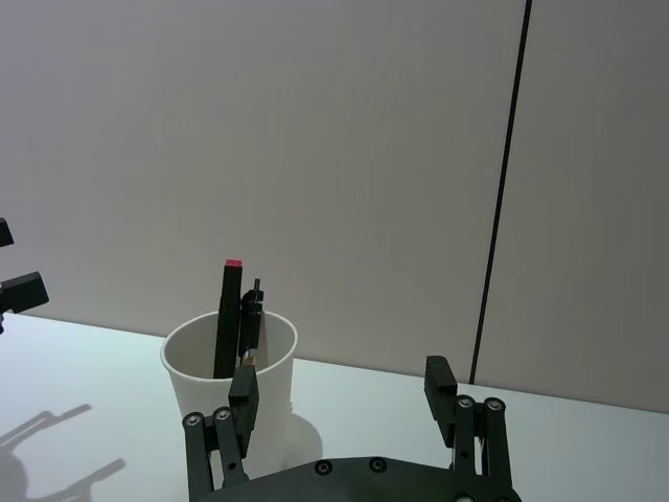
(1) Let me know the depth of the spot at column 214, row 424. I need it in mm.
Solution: 142 millimetres.
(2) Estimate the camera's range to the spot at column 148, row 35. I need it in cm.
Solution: 36.4 centimetres.
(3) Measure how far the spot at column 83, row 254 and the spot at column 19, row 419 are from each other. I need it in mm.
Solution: 180 millimetres.
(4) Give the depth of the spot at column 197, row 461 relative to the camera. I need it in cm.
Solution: 12.8 centimetres.
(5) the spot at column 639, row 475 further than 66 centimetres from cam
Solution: No.
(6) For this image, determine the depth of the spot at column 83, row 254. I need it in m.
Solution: 0.471 metres.
